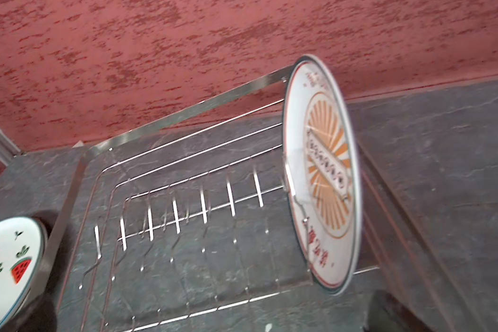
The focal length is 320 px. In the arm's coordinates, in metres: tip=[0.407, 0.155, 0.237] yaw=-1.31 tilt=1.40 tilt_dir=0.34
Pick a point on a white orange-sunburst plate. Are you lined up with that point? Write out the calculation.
White orange-sunburst plate: at (320, 152)
Going straight down, the gripper lands: below the picture
Offset right in the picture ≈ 0.060 m
Offset up in the picture ≈ 0.162 m
Picture right, in the arm's axes = (cos(yaw), sin(yaw)) = (cos(-1.31), sin(-1.31)) = (0.258, -0.966)
Picture up, in the arm's axes = (-sin(yaw), cos(yaw)) = (0.966, 0.258)
Move = offset right × picture right + offset up × picture up = 0.060 × (0.258, -0.966) + 0.162 × (0.966, 0.258) = (0.172, -0.016) m
Goal = tip + move = (0.407, 0.155) + (0.172, -0.016) = (0.579, 0.139) m
Length of the move = √(0.172² + (-0.016)²) = 0.173 m
Lined up (within 0.02 m)? 0.173 ≥ 0.02, so no
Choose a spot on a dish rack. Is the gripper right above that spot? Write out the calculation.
Dish rack: at (200, 327)
Going straight down, the gripper lands: below the picture
Offset right in the picture ≈ -0.100 m
Offset up in the picture ≈ 0.097 m
Picture right, in the arm's axes = (cos(yaw), sin(yaw)) = (cos(-1.31), sin(-1.31)) = (0.258, -0.966)
Picture up, in the arm's axes = (-sin(yaw), cos(yaw)) = (0.966, 0.258)
Move = offset right × picture right + offset up × picture up = -0.100 × (0.258, -0.966) + 0.097 × (0.966, 0.258) = (0.068, 0.122) m
Goal = tip + move = (0.407, 0.155) + (0.068, 0.122) = (0.475, 0.277) m
Length of the move = √(0.068² + 0.122²) = 0.140 m
Lined up (within 0.02 m)? 0.140 ≥ 0.02, so no
